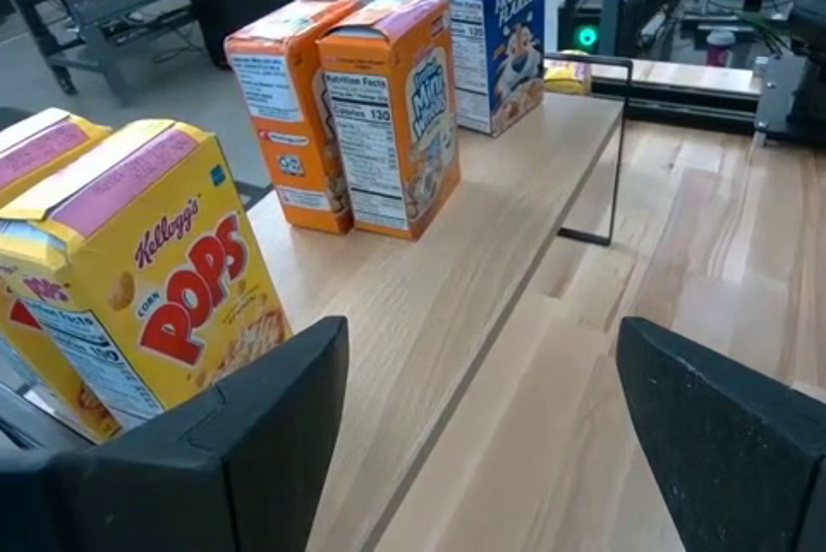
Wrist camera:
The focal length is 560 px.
the orange box at <270, 47> distance to camera: 27.4 cm
sensor-to-yellow box at <121, 248> distance: 17.4 cm
alignment offset from the gripper axis to the orange box at <270, 47>: left: 9.4 cm, up: 5.4 cm
sideways move to the yellow box at <121, 248>: left: 11.1 cm
